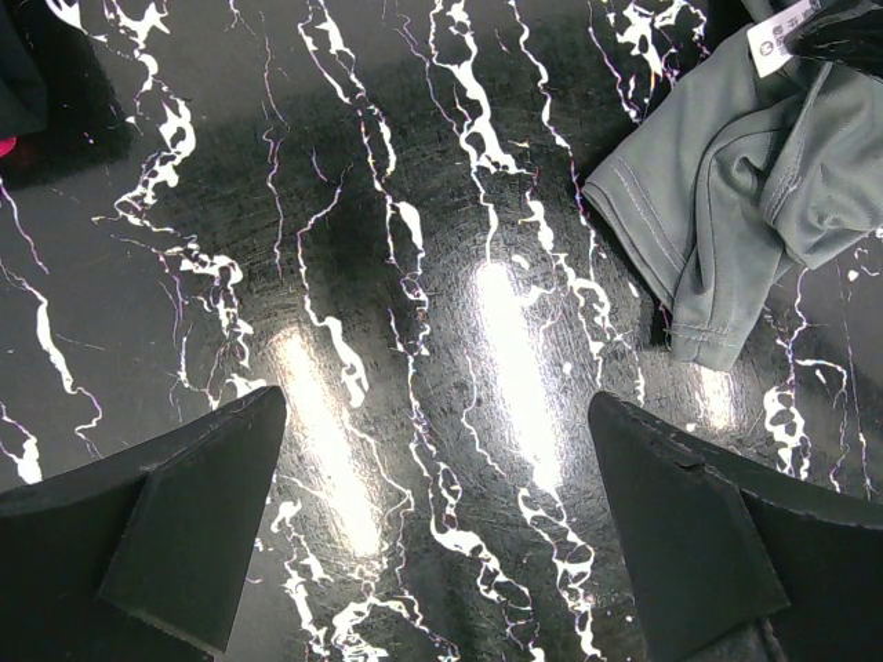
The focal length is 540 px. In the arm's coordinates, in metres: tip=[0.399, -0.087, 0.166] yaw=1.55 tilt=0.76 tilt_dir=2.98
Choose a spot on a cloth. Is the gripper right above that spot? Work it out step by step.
Cloth: at (747, 179)
Where the gripper would land: (402, 338)
Gap right in the image ≈ 0.182 m
Gap up in the image ≈ 0.089 m
Image right, in the arm's axes = (cos(yaw), sin(yaw)) = (cos(1.55), sin(1.55)) = (0.021, 1.000)
Image up, in the arm's axes = (-sin(yaw), cos(yaw)) = (-1.000, 0.021)
Move = gap right · image right + gap up · image up = 0.182 · (0.021, 1.000) + 0.089 · (-1.000, 0.021) = (-0.085, 0.184) m
New position = tip + move = (0.399, -0.087) + (-0.085, 0.184) = (0.314, 0.097) m
Distance to move = √((-0.085)² + 0.184²) = 0.203 m
Lined up (within 0.02 m)? 0.203 ≥ 0.02, so no
